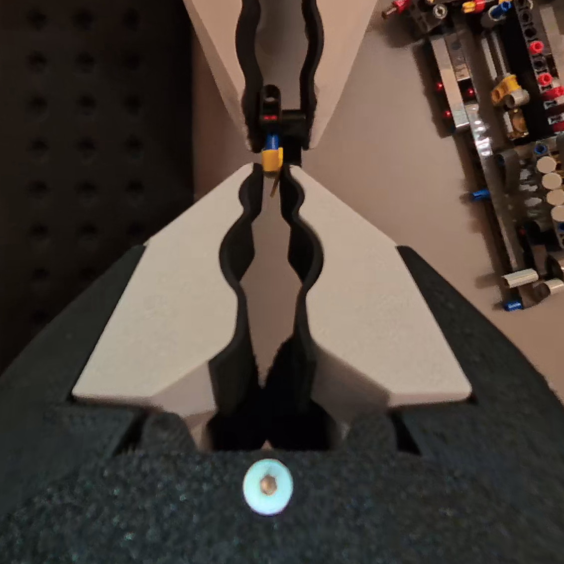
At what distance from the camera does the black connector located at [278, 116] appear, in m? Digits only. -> 0.130
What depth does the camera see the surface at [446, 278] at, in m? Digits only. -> 0.232
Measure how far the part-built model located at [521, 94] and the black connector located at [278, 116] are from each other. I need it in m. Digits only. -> 0.142
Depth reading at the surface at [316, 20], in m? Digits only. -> 0.114
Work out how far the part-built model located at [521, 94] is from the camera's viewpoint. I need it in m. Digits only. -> 0.190
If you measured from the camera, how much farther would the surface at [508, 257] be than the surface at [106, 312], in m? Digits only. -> 0.143
